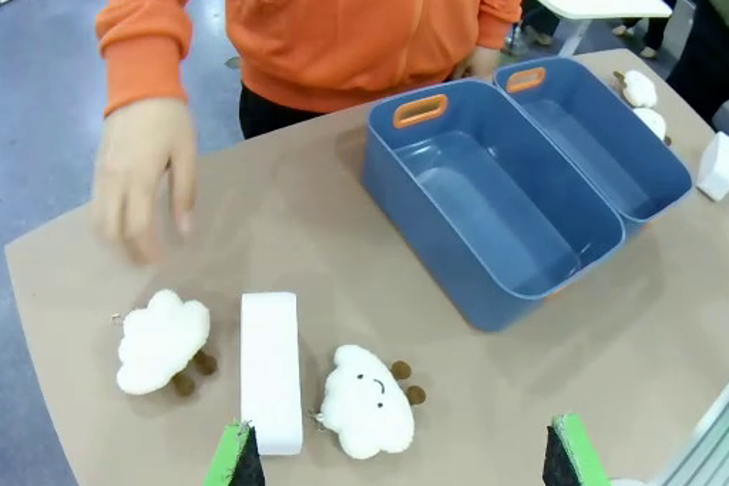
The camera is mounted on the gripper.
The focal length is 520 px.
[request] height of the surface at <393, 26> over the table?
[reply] Measured up from the table, the surface at <393, 26> is at 11.7 centimetres.
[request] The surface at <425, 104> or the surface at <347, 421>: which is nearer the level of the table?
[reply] Of the surface at <425, 104> and the surface at <347, 421>, the surface at <347, 421> is lower.
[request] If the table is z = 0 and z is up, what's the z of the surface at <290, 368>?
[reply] Measured up from the table, the surface at <290, 368> is at 6.9 centimetres.
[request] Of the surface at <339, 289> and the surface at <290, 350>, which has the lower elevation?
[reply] The one that's lower is the surface at <339, 289>.
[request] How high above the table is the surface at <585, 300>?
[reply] The surface at <585, 300> is 0.0 centimetres above the table.
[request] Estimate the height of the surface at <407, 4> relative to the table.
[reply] Measured up from the table, the surface at <407, 4> is at 14.9 centimetres.
